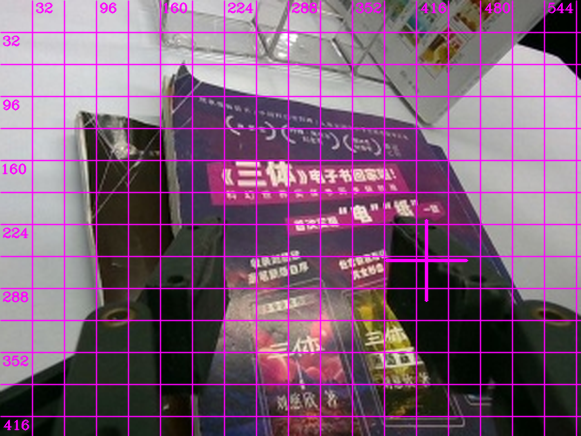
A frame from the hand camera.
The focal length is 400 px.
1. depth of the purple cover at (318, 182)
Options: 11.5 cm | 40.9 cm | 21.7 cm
21.7 cm
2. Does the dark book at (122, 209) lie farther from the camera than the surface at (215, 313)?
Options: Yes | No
Yes
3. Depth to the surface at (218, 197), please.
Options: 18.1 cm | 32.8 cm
18.1 cm
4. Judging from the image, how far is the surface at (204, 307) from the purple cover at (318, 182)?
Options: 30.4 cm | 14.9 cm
14.9 cm
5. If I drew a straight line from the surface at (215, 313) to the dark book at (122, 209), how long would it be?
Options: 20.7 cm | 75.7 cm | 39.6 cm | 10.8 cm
10.8 cm
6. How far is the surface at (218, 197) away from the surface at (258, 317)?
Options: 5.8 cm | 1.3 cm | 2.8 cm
5.8 cm
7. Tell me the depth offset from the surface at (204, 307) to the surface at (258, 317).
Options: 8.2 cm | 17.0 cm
8.2 cm
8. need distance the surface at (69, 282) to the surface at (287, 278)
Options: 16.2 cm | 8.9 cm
8.9 cm
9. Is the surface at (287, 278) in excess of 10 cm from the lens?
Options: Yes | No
Yes
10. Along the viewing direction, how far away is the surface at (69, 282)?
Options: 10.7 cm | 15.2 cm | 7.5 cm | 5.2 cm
15.2 cm
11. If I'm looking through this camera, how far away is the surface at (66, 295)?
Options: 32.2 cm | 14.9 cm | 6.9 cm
14.9 cm
